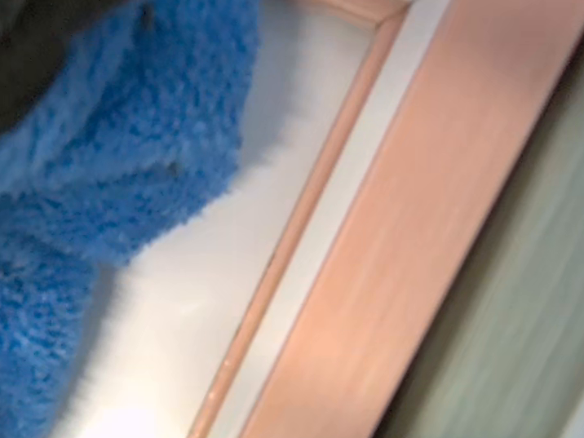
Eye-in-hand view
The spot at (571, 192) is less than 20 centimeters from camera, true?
Yes.

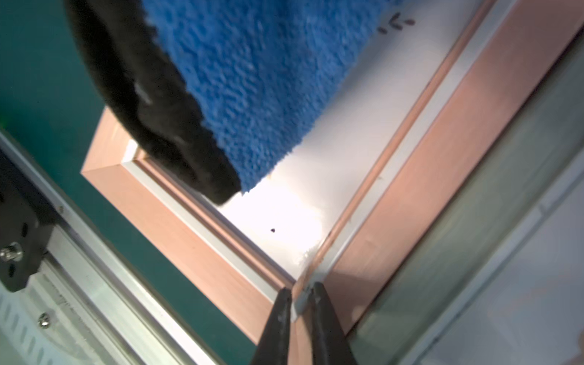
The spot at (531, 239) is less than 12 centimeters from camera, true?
Yes.

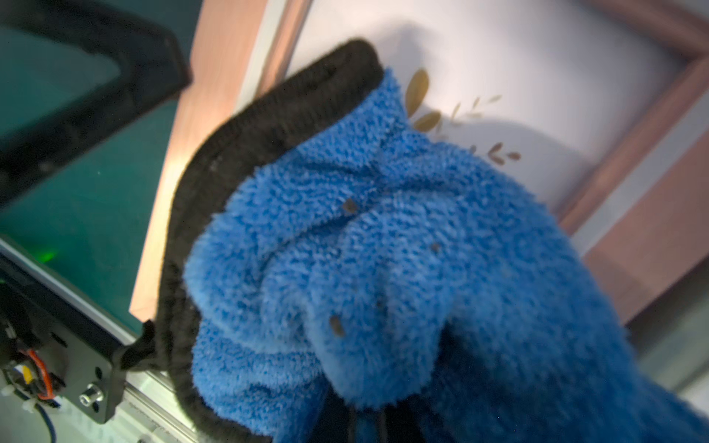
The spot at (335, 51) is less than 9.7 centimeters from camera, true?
Yes.

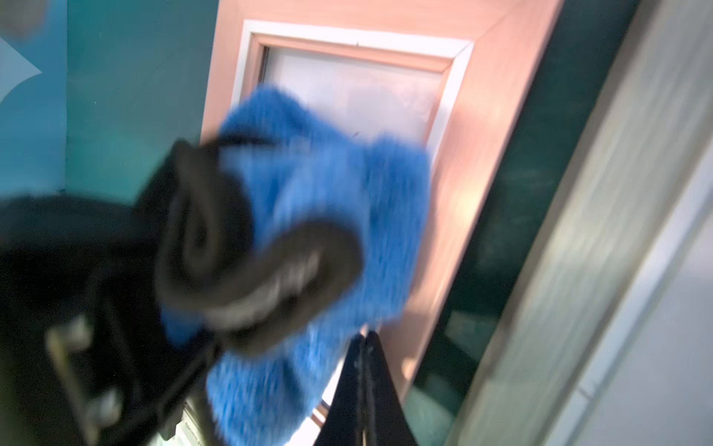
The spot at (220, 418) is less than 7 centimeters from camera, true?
No.

